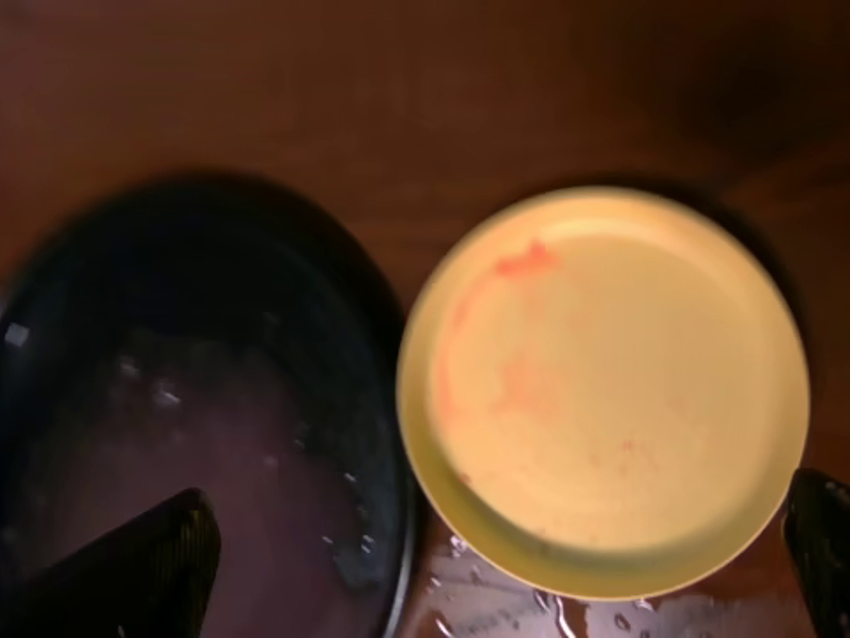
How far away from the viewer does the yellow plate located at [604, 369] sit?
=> 28.1 centimetres.
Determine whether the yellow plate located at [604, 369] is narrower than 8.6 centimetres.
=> Nope.
